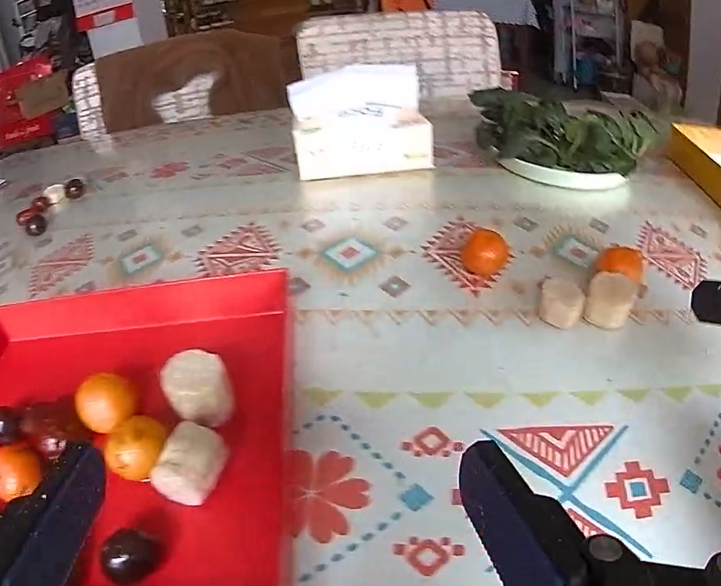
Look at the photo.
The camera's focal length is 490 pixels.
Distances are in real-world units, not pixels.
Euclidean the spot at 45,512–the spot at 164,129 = 774mm
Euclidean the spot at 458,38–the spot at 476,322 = 802mm
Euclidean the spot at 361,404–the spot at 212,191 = 333mm
